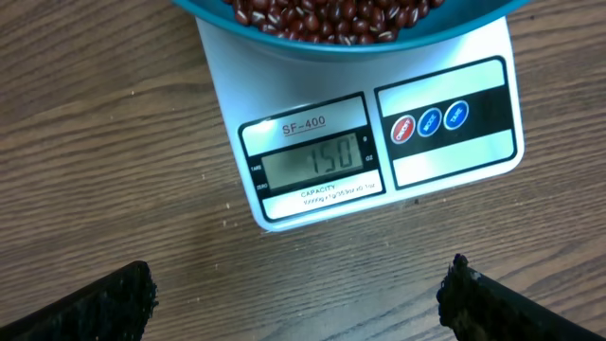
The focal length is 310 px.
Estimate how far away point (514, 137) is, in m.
0.163
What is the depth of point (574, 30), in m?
0.175
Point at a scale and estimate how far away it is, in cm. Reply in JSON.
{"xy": [380, 123], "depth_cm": 16.2}
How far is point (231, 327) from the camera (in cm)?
19.0
